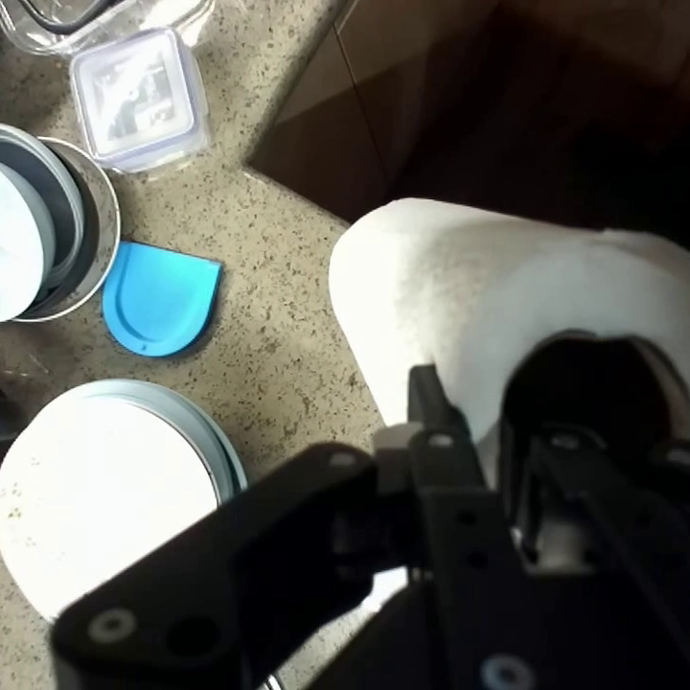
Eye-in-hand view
The camera's distance to the blue lid near (x=162, y=284) comes out to 67.2 cm.
The blue lid near (x=162, y=284) is roughly 10.8 cm across.
